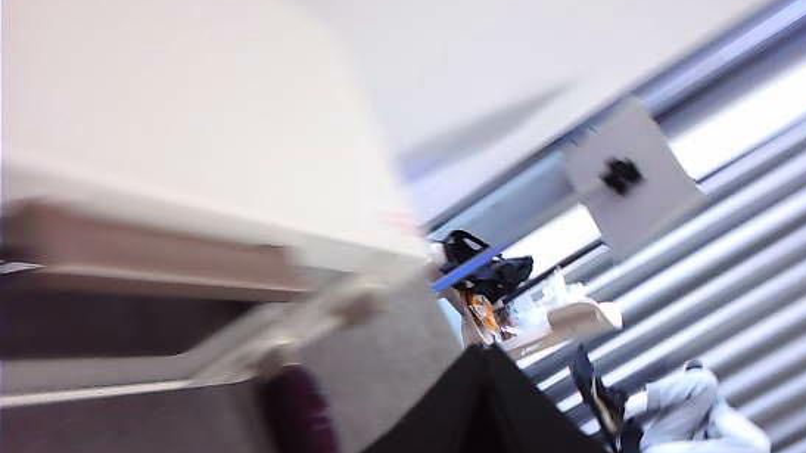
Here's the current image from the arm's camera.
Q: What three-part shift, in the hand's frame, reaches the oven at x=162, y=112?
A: Left: 14.1 cm, up: 1.6 cm, forward: 18.9 cm.
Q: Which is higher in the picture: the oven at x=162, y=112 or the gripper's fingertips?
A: The oven at x=162, y=112.
